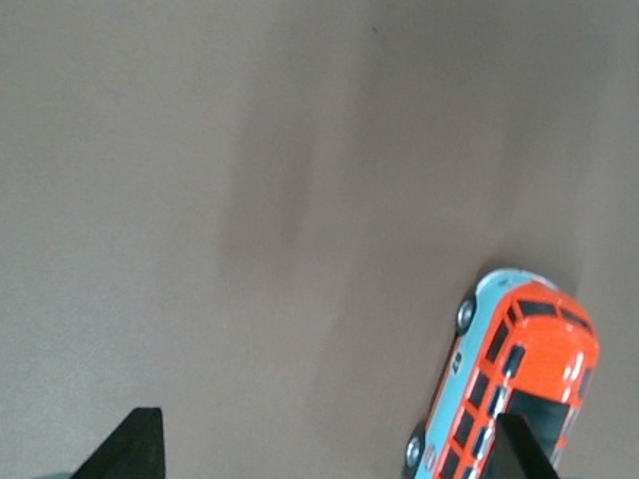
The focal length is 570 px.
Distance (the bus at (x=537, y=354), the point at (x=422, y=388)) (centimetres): 6.5
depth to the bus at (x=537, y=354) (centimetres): 22.6
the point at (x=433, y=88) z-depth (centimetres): 25.2
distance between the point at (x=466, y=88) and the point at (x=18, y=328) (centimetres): 22.3
